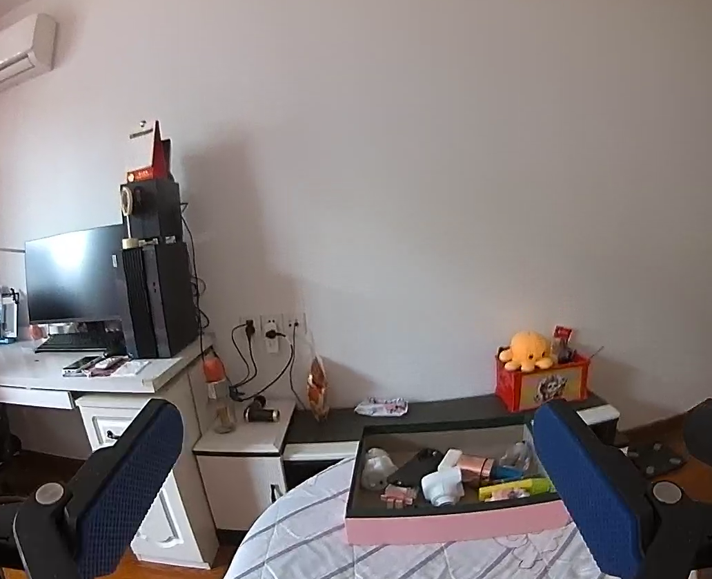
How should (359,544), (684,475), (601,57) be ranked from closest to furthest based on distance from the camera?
(359,544), (684,475), (601,57)

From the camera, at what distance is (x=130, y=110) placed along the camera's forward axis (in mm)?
1504

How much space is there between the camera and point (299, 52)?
4.841 ft

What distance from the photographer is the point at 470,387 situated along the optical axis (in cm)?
163.0

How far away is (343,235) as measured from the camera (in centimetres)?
155.8

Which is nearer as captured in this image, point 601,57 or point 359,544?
point 359,544

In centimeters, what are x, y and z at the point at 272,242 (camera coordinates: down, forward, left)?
(-17.6, 156.0, 31.0)

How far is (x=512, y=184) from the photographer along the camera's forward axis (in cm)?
153.3

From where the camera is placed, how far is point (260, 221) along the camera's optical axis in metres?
1.551

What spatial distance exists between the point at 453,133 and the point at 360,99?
37.6 cm

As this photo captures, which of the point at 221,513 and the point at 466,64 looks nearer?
the point at 221,513

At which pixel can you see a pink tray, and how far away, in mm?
(455, 527), 447 mm

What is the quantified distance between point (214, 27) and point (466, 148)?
3.784ft

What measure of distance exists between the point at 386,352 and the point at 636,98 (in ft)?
5.255

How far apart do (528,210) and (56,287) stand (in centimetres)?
192.0

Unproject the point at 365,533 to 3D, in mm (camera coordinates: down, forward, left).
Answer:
(298, 460, -11)

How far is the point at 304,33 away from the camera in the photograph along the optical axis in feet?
4.807

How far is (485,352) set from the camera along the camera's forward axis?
1611mm
